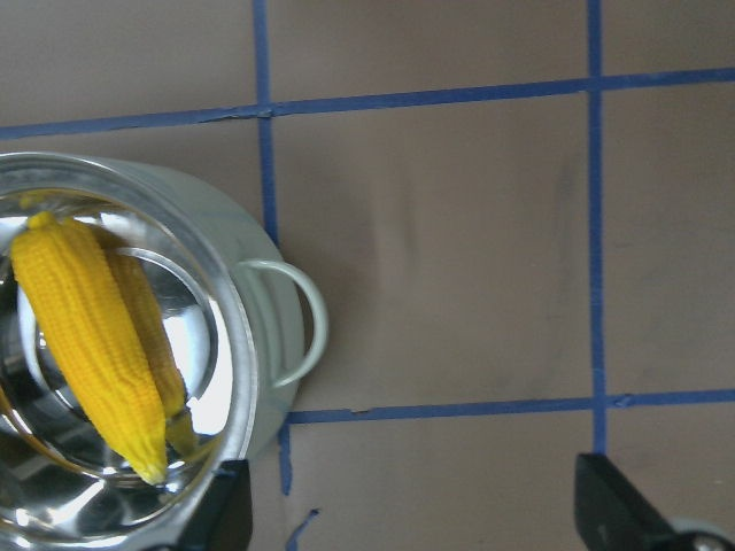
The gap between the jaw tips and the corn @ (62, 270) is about 260 millimetres.
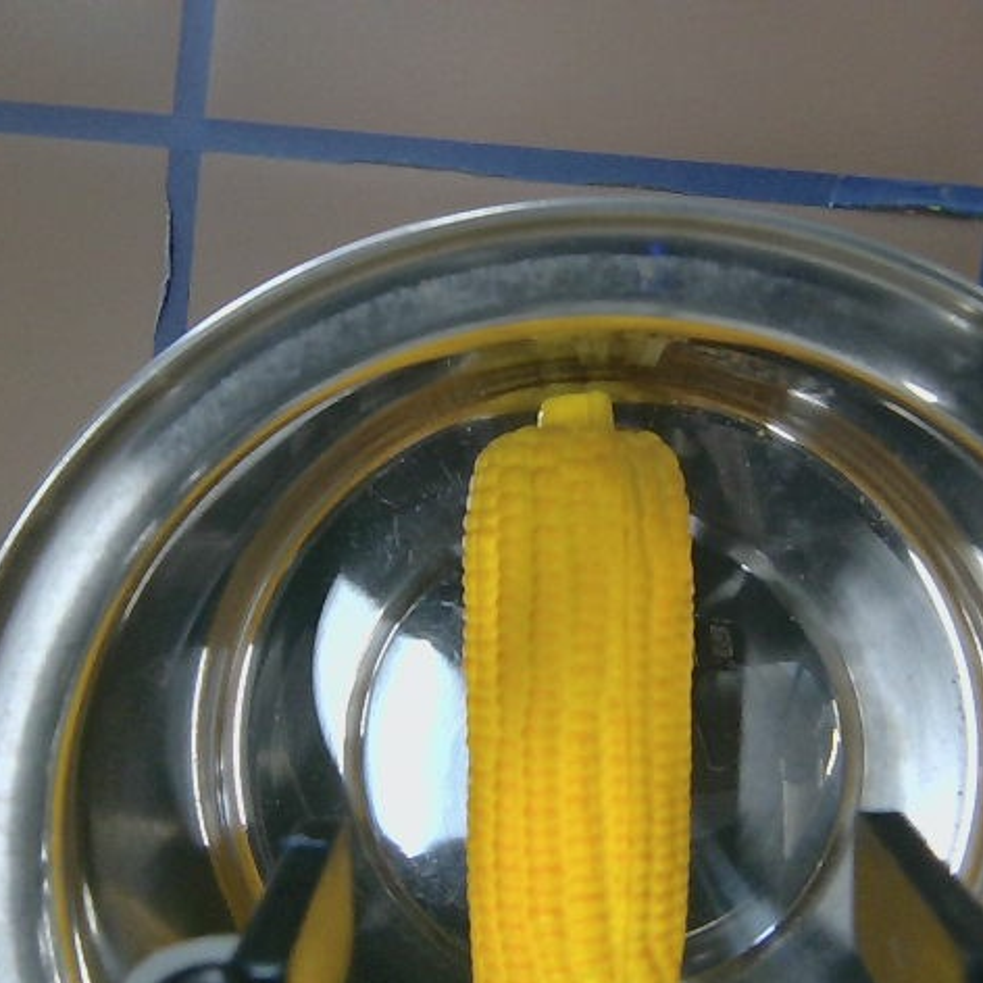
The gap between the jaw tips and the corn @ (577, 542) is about 61 millimetres.
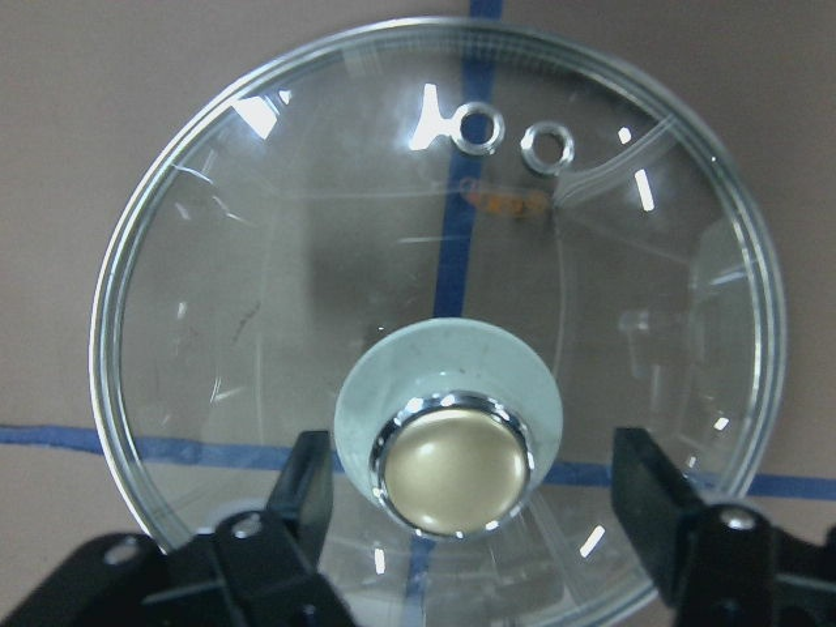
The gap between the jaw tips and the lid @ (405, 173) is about 94 millimetres.
